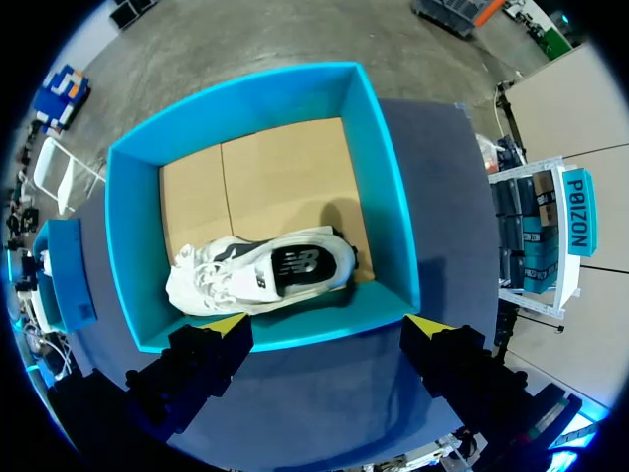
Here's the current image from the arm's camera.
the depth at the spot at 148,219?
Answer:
Measured from the camera, the spot at 148,219 is 27.6 centimetres away.
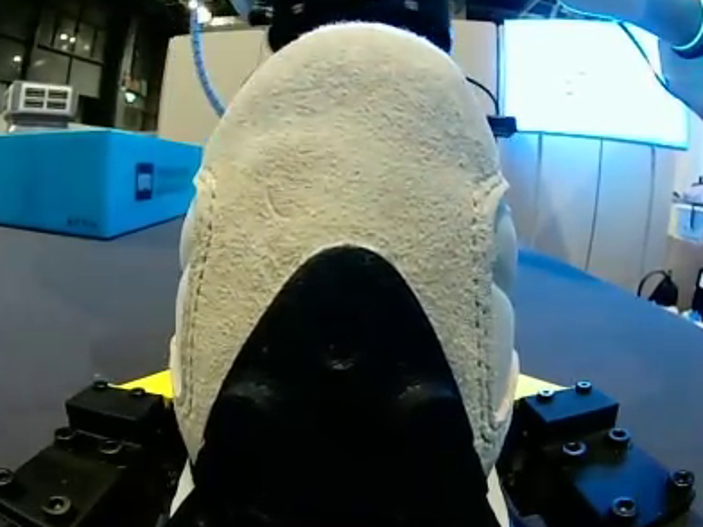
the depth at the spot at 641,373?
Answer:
Measured from the camera, the spot at 641,373 is 18.5 centimetres away.
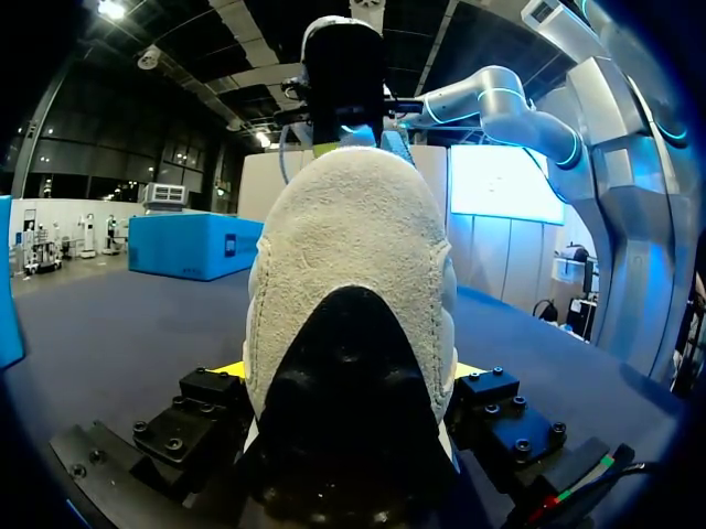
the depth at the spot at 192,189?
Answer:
Measured from the camera, the spot at 192,189 is 490.7 centimetres away.
